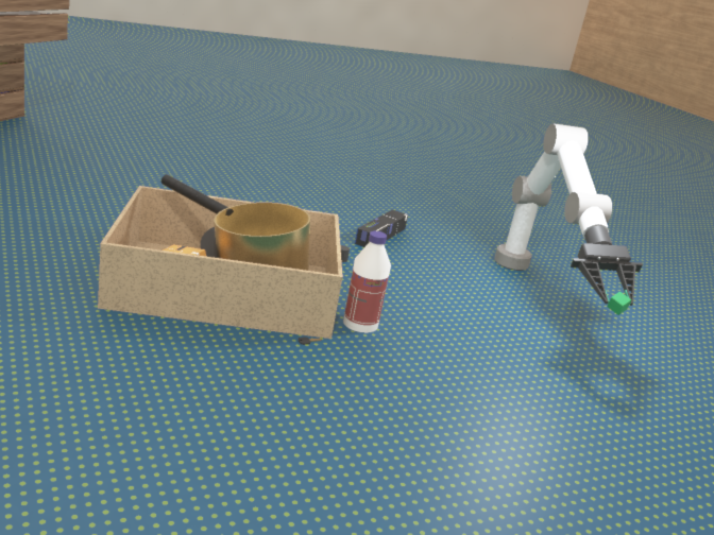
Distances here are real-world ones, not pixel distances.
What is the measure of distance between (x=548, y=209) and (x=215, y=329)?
50.79 inches

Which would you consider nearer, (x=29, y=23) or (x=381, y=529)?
(x=381, y=529)

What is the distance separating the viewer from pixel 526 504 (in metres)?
1.01

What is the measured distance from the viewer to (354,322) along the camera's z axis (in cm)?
135.9

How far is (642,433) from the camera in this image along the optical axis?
122.2 cm

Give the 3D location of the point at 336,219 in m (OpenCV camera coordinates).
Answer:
(-0.042, -0.097, 1.523)

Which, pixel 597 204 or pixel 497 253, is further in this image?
pixel 497 253

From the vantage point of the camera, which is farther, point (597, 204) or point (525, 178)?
point (525, 178)

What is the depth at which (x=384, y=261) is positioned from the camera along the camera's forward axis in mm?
1323

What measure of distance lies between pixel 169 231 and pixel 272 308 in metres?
0.37

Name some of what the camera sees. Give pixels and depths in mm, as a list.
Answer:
- pot (255, 223): 1431 mm
- box (383, 224): 1776 mm
- cube (618, 303): 1305 mm
- bottle (368, 286): 1327 mm

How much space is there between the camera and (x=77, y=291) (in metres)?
1.32

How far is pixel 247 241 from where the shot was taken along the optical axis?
127.3 centimetres

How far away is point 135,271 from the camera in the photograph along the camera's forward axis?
49.32 inches

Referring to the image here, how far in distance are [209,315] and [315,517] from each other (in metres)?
0.48

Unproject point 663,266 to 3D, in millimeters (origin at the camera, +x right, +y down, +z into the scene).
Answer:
(785, -1, 1966)

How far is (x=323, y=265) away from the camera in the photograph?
158.6cm

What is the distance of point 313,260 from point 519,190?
49.7 centimetres
